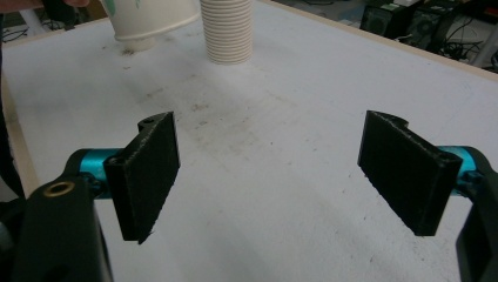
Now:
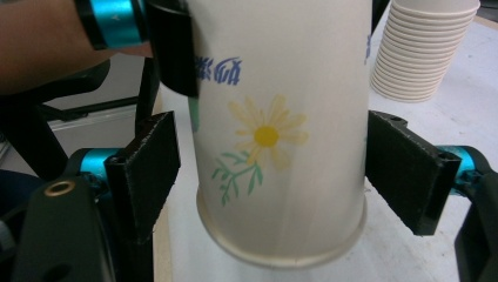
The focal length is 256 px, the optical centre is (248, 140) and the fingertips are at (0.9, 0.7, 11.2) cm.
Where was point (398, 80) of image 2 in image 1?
[220, 48]
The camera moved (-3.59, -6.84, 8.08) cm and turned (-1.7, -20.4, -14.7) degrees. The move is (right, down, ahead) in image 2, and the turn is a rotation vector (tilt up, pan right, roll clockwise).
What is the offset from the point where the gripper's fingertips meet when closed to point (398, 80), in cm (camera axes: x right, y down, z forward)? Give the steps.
In image 1: (220, 48)
Lens distortion: small
Corrected for the turn = (220, 48) rotated by (1.7, 20.4, 14.7) degrees = (339, 43)
Parallax in x = 339 − 398 = -59 px
Pixels from centre = 339 − 248 = 91 px
Depth = (focal length × move right − pixels from centre × move ahead) ÷ parallax = (256 × (-3.59) − 91 × 8.08) ÷ (-59) = (-919.04 − 735.28) ÷ (-59) = -1654.32 ÷ (-59) = 28.0 cm
Right of the camera = (x − centre x) × depth ÷ focal length = (398 − 248) × 28.0 ÷ 256 = 16.4 cm
Down from the camera = (y − centre y) × depth ÷ focal length = (80 − 140) × 28.0 ÷ 256 = -6.6 cm
Offset = (right, down, depth) − fingertips = (16.4, -6.6, 28.0) − (0.9, 0.7, 11.2) = (15.5, -7.3, 16.8) cm
Between the fingers? no
